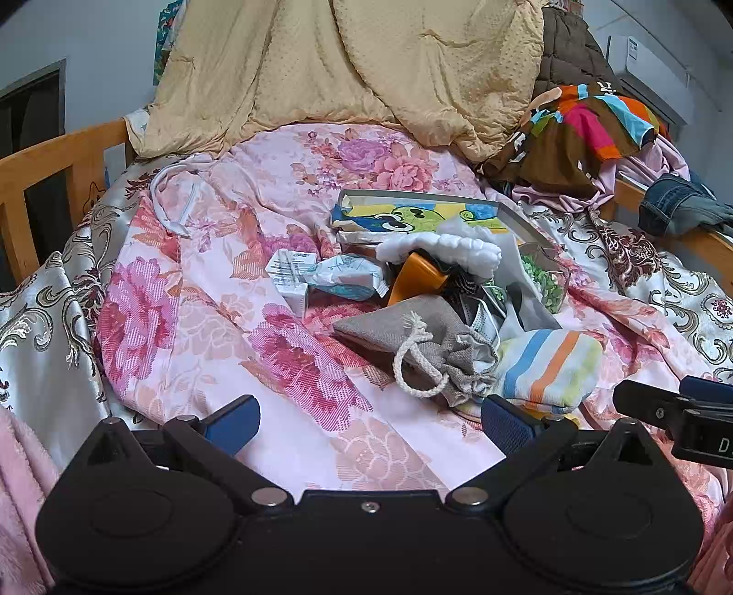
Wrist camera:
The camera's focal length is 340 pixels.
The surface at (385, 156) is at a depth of 77.4 cm.
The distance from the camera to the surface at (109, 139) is 47.1 cm.
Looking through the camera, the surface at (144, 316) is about 21.6 cm away.
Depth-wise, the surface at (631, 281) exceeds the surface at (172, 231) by 16.1 cm.
